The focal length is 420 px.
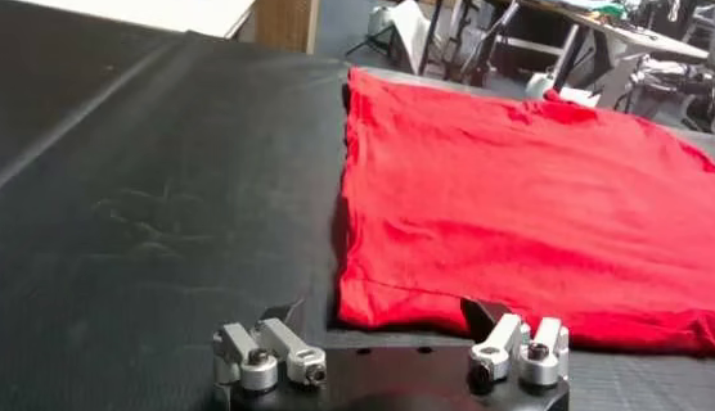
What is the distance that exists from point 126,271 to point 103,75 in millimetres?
281

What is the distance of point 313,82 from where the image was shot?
504 millimetres

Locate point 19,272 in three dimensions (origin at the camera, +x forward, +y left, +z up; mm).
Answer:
(214, 169, -34)

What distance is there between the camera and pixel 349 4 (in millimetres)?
4743

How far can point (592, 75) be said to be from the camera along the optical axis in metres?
2.705

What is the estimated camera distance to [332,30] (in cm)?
379.9

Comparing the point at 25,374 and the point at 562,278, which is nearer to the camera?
the point at 25,374

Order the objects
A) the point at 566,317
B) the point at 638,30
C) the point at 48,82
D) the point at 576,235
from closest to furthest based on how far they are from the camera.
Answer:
the point at 566,317 → the point at 576,235 → the point at 48,82 → the point at 638,30

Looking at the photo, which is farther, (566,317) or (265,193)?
(265,193)

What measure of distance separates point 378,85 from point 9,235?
39.9cm

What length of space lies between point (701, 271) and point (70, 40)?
66.2 centimetres

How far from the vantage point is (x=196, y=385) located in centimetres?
18.5

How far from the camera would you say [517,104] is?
0.573 metres

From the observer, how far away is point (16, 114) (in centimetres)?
33.2

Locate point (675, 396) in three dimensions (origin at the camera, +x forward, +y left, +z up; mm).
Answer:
(234, -183, -109)

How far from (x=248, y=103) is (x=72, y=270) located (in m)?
0.250

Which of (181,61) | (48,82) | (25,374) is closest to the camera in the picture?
(25,374)

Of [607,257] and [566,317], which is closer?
[566,317]

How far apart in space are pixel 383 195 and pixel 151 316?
0.607 ft

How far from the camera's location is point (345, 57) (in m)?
3.205

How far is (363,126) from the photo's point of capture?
429 mm

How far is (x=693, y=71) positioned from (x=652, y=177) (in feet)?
4.558

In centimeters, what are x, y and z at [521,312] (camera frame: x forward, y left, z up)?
(25.7, -10.1, -6.6)
